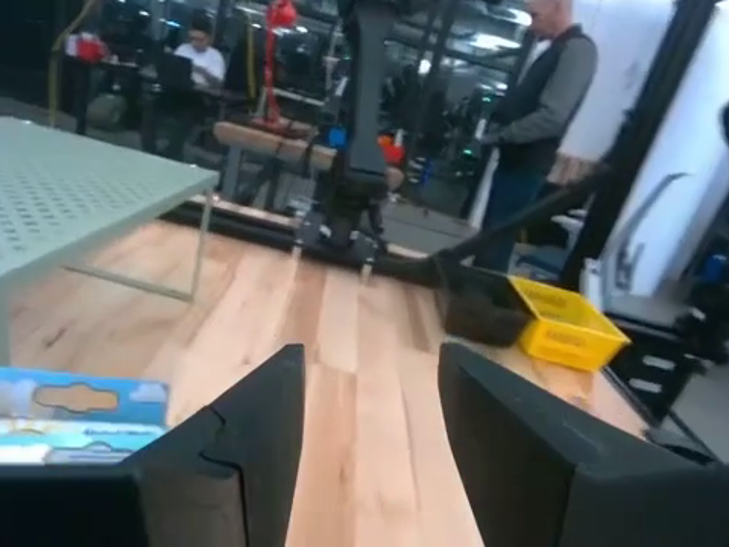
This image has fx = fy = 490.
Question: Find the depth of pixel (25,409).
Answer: Roughly 0.196 meters from the viewpoint.

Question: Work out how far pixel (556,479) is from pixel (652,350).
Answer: The distance is about 0.842 meters.

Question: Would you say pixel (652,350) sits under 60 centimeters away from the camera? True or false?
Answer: false

